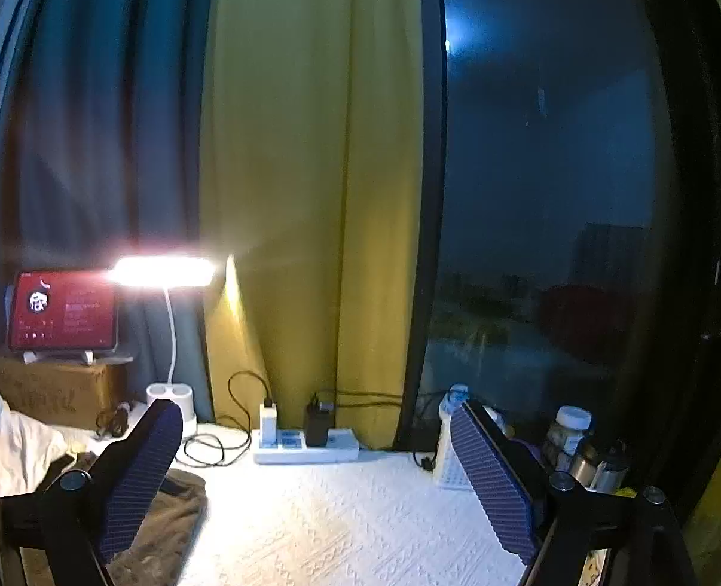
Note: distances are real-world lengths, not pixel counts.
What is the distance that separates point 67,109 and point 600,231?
107.6 centimetres

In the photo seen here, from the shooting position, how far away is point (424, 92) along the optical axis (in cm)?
45.8

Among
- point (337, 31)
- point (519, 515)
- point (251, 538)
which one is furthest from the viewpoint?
point (337, 31)

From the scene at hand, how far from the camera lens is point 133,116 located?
18.82 inches

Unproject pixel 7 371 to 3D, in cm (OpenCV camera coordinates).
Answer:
(-65.1, 14.3, 43.7)

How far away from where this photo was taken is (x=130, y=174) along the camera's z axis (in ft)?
1.69

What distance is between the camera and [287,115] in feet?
1.59

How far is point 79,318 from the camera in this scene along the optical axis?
1.758 ft

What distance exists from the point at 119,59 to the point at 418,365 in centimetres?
73.0

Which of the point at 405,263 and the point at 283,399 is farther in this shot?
the point at 283,399

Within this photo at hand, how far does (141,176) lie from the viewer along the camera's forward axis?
1.663ft

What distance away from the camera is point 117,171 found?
0.50 metres

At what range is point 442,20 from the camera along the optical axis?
43.0 cm

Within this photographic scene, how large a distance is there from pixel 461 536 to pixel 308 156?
1.962ft

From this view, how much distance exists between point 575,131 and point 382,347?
522 mm

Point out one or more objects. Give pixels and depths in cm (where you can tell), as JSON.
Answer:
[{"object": "dark window", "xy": [558, 194]}, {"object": "white power strip", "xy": [305, 448], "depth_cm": 59.3}, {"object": "cardboard box", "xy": [51, 391], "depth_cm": 47.7}]

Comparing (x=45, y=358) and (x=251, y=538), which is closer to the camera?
(x=251, y=538)

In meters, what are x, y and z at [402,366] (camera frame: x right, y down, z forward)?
(0.067, 0.115, 0.571)
